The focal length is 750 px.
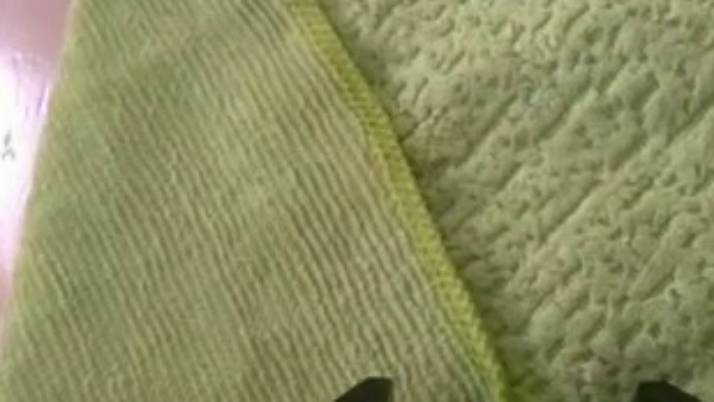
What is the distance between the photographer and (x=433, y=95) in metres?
0.126

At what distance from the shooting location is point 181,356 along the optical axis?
0.133 metres

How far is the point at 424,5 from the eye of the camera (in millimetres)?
131

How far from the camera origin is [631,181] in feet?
0.353

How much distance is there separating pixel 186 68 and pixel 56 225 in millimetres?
39

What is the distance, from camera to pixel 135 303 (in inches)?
5.52

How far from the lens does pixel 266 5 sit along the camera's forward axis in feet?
0.471

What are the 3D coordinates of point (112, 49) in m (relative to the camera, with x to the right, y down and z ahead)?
(-0.047, -0.029, 0.157)

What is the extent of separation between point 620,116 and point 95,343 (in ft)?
0.327

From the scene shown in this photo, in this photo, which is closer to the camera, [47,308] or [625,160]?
[625,160]

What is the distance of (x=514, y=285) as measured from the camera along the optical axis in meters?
0.111

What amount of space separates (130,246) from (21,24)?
2.39 inches

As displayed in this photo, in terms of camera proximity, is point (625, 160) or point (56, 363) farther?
point (56, 363)

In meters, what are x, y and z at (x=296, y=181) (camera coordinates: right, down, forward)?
(-0.010, -0.003, 0.132)

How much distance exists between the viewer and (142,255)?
0.467 feet

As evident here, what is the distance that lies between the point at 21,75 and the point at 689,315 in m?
0.141

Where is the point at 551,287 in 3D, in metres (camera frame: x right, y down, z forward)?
(0.029, 0.013, 0.109)

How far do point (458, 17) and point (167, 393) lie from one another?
8.1 cm

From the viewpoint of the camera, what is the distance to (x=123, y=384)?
0.449 feet

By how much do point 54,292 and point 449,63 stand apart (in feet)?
0.278
